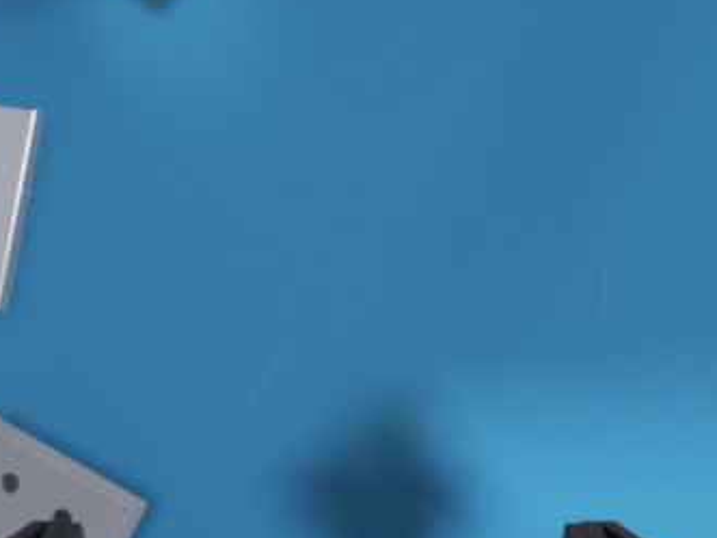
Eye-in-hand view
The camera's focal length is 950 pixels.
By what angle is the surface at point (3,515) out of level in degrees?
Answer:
0
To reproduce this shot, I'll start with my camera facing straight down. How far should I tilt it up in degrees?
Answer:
10
